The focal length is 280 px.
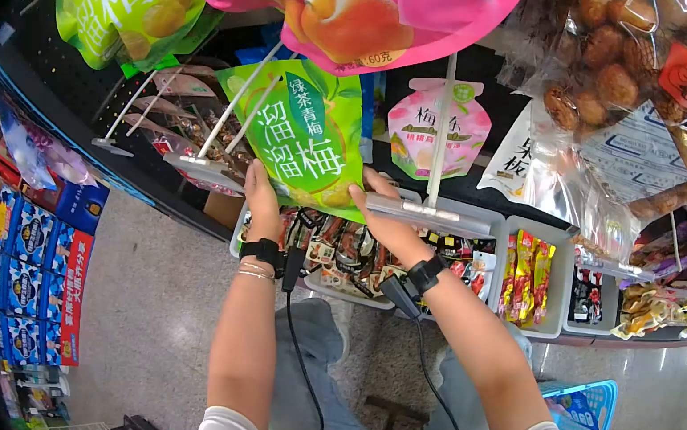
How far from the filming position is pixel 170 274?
927 mm

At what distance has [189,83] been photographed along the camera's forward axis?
1.099 ft

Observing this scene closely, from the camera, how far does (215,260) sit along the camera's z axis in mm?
944

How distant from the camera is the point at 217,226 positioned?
685 millimetres

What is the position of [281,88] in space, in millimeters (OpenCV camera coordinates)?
(-78, -152, 304)

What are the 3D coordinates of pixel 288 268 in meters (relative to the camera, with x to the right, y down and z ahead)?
(-0.083, 0.080, 0.406)

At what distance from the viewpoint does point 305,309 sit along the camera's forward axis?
54.3cm

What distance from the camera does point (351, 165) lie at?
35.1 cm

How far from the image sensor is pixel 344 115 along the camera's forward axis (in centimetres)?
29.9

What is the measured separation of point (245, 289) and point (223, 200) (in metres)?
0.399

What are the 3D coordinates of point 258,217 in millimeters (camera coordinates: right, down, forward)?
(-127, 3, 398)

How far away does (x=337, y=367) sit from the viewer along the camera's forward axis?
77.2 cm

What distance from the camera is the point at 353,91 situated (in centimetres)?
27.2

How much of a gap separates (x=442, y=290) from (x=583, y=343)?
0.795m
